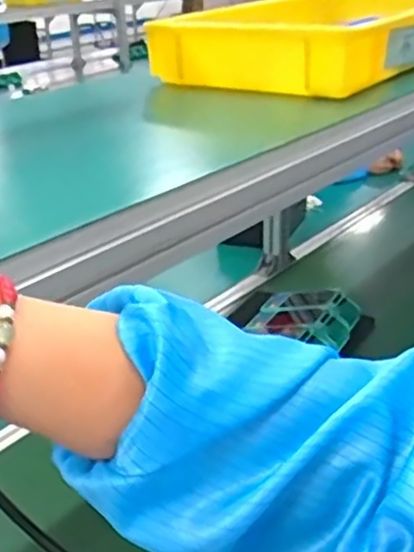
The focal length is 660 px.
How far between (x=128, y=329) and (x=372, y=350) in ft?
3.627

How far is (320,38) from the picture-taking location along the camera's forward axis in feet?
2.386

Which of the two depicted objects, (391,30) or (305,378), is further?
(391,30)

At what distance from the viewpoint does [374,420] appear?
0.262 m

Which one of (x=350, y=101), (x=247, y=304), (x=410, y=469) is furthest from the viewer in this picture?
(x=247, y=304)

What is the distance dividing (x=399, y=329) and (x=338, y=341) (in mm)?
169

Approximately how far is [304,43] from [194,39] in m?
0.148

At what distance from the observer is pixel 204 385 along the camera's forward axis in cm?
24.1

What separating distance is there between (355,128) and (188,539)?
528 mm

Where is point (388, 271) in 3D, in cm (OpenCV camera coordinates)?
(34.4, -0.8, 130.3)

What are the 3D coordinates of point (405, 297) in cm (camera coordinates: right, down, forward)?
(36.9, 4.3, 127.9)

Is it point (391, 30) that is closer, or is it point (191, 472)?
point (191, 472)

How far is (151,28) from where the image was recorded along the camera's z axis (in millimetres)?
847

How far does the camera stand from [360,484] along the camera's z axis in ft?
0.862

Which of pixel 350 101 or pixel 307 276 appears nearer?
pixel 350 101

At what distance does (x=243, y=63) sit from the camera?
802 mm

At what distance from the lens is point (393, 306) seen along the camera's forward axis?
1.287 metres

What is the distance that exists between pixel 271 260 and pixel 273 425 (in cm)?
121.6

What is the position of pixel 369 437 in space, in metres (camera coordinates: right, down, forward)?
(0.062, 0.063, 0.262)

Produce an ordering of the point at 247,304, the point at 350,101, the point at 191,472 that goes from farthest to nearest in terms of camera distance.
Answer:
the point at 247,304 > the point at 350,101 > the point at 191,472

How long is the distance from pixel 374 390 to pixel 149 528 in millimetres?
102

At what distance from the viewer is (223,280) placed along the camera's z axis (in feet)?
4.746

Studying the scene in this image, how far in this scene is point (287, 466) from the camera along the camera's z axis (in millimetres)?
250
